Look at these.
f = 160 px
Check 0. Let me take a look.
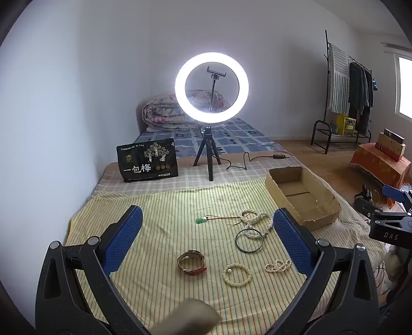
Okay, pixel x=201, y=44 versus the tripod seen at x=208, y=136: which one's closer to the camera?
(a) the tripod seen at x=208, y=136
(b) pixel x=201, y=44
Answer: (a)
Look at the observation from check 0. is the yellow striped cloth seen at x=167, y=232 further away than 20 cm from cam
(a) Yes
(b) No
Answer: (a)
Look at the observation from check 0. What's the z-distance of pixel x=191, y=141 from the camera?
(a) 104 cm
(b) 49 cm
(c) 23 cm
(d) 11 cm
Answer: (a)
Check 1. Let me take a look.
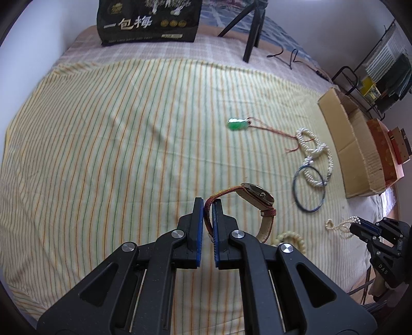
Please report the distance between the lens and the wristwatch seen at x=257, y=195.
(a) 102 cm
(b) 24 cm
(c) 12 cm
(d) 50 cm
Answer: (c)
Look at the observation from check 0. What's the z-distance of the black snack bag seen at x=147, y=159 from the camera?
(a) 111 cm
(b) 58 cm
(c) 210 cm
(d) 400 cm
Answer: (b)
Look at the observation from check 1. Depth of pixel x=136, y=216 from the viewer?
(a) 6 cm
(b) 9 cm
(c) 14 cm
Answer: (c)
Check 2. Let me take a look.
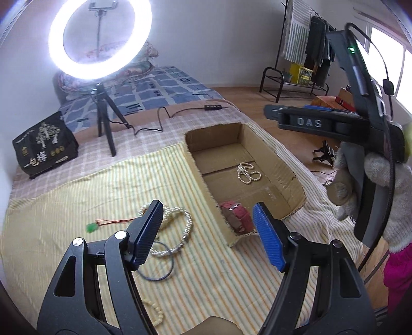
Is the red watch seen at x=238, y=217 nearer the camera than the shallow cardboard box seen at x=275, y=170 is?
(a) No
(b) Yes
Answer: (b)
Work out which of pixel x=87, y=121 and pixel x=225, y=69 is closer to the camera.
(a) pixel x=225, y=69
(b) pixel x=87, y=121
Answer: (b)
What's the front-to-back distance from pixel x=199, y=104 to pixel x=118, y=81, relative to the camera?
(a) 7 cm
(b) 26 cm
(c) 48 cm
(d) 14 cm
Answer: (b)
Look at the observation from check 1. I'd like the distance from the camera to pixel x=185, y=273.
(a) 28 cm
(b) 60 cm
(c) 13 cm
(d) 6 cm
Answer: (c)
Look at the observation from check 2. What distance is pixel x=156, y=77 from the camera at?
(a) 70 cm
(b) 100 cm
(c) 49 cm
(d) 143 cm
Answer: (b)
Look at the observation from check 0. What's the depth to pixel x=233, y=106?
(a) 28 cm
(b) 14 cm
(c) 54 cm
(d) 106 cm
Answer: (c)
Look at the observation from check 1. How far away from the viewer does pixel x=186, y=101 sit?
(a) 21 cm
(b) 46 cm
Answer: (a)
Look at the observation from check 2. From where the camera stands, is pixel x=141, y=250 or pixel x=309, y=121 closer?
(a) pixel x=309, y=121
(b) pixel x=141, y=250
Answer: (b)
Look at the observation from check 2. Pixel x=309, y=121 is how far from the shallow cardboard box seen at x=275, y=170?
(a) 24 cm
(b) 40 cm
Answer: (a)
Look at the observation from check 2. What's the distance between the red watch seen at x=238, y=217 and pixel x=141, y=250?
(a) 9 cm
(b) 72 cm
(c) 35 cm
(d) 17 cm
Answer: (d)
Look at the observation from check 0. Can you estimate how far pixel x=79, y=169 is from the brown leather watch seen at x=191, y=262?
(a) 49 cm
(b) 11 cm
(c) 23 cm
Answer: (a)
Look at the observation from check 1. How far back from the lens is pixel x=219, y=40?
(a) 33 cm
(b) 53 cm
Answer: (a)
